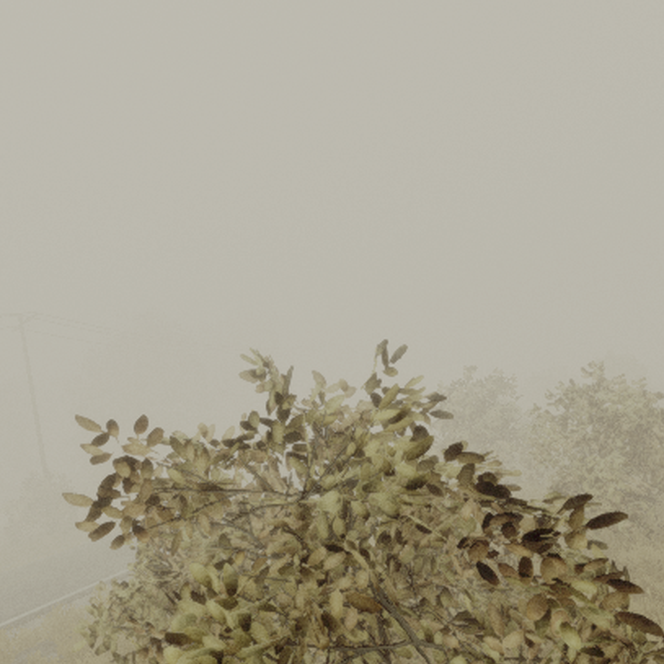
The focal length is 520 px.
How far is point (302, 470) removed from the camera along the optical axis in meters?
3.18

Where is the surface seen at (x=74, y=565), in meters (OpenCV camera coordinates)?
(-8.18, 7.43, 15.30)

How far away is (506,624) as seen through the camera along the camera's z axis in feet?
12.6

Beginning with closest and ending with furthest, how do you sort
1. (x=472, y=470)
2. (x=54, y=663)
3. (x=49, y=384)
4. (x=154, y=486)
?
(x=472, y=470) → (x=154, y=486) → (x=54, y=663) → (x=49, y=384)

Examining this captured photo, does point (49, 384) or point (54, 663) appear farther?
point (49, 384)

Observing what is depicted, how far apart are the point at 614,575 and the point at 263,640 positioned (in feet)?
5.63

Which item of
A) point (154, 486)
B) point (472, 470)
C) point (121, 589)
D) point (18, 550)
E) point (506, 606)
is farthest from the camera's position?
point (18, 550)

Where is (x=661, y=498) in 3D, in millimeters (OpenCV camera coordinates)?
(5947, 3111, 10211)

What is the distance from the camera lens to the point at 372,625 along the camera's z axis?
3.86 meters

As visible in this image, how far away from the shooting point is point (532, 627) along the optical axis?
10.2ft

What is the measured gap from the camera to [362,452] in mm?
3799

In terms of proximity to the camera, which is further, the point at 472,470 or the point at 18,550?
the point at 18,550

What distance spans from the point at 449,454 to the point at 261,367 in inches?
64.8

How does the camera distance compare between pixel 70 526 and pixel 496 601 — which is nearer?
pixel 496 601

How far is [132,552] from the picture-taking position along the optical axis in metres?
15.8

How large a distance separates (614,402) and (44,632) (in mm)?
11320

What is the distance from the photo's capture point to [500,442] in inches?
607

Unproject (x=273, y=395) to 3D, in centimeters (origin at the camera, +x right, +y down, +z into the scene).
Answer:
(-34, 37, 289)

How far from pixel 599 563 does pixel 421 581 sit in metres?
1.60
